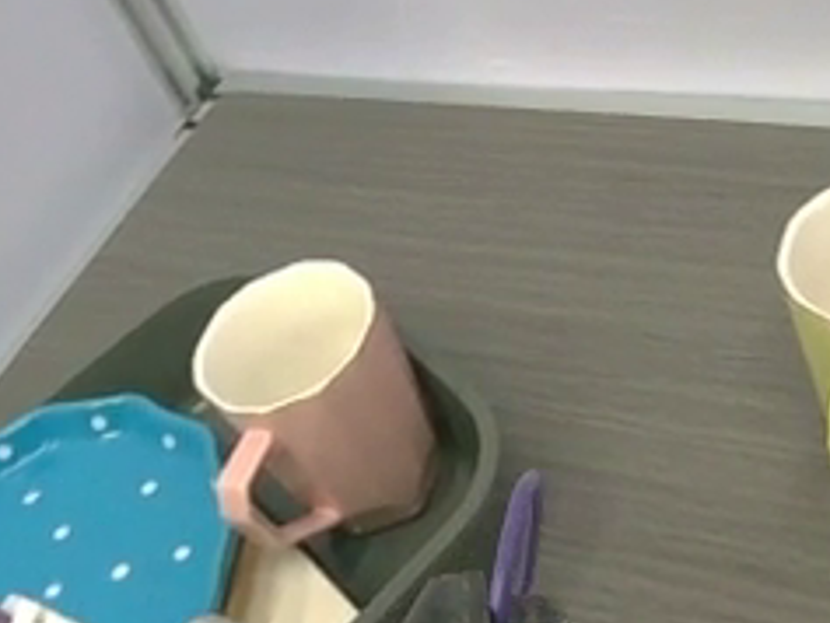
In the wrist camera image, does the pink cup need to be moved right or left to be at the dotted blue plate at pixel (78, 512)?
Left
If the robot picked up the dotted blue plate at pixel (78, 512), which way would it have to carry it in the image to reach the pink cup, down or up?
Up
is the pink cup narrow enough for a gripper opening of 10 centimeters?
Yep
